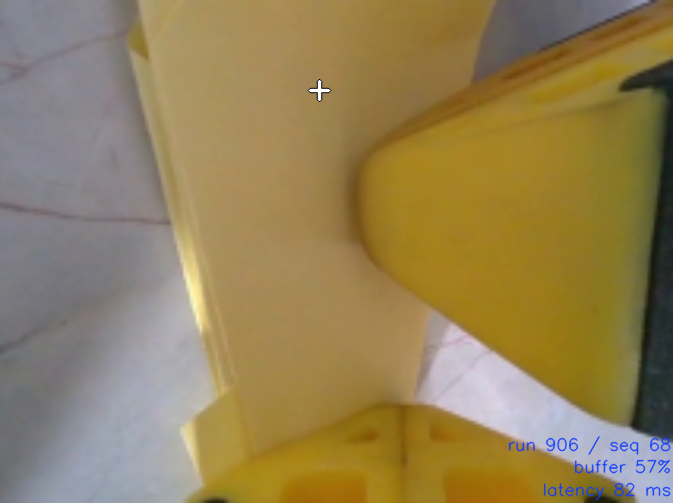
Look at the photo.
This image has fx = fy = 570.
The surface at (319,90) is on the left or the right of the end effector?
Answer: left
